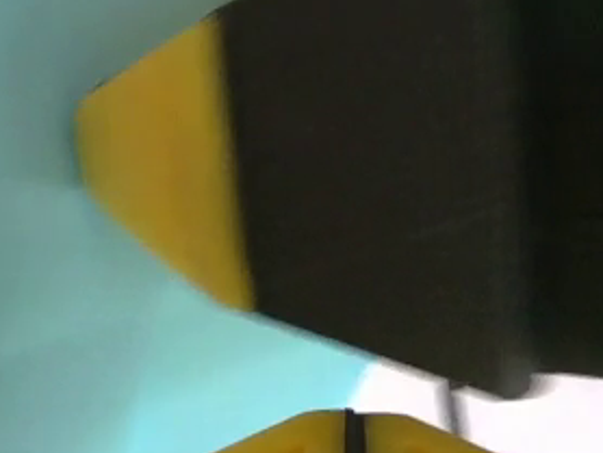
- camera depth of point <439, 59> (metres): 0.084
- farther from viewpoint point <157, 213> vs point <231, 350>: point <231, 350>
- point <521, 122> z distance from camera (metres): 0.082
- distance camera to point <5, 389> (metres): 0.129
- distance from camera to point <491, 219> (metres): 0.085
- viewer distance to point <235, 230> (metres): 0.102
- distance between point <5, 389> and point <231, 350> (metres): 0.036
